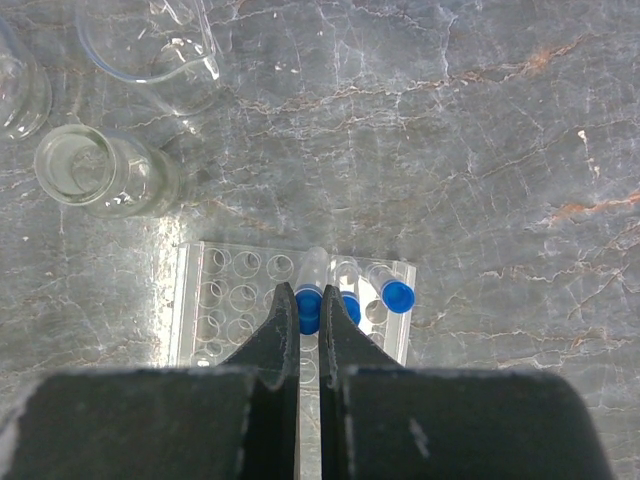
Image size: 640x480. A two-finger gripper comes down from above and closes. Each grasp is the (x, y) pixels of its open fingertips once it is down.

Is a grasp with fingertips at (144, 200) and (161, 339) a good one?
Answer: No

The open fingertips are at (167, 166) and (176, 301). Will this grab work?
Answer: No

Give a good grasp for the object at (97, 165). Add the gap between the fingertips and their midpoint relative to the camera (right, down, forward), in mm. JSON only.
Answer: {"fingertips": [[100, 240], [129, 113]], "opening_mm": 66, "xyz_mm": [-102, -32, 195]}

